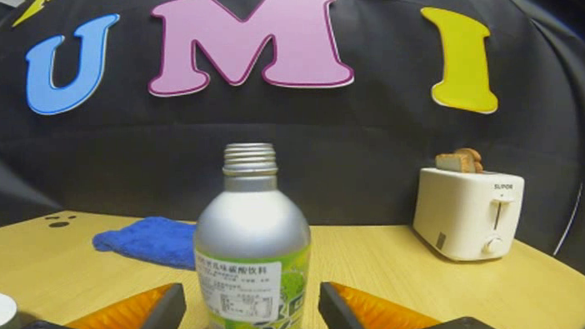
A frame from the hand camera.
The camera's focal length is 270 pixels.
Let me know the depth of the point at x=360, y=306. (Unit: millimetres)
113 mm

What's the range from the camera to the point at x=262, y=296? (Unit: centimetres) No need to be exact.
13 cm

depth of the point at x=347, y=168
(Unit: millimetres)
498 mm

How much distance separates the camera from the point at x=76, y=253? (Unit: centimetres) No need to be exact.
32 cm

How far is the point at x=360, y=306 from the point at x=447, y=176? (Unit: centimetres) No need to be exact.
34 cm

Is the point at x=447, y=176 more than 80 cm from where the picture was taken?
No

